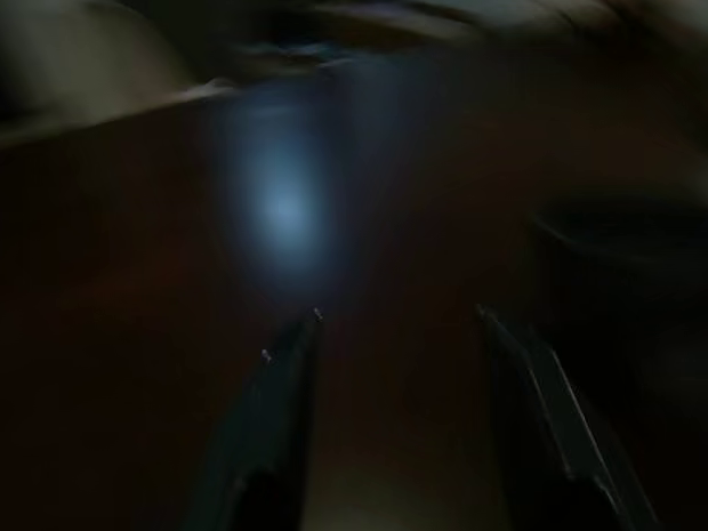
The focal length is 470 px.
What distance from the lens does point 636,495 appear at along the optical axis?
0.209ft

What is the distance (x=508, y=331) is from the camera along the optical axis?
9.2 centimetres

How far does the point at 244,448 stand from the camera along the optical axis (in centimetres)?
7.1

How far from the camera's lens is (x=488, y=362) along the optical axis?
96 mm

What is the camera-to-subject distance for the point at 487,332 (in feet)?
0.321

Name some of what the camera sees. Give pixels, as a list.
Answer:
- bowl [620, 262]

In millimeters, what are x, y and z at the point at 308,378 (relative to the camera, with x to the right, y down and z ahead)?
(-8, 21, 87)

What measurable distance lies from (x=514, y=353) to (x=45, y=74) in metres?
1.085

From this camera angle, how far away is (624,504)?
6.3 centimetres

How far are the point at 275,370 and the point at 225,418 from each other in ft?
0.037

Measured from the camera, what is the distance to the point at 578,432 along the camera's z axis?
7.0 centimetres

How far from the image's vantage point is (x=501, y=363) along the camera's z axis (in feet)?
0.286

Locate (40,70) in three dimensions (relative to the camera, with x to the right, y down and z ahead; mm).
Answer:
(-586, -366, 890)
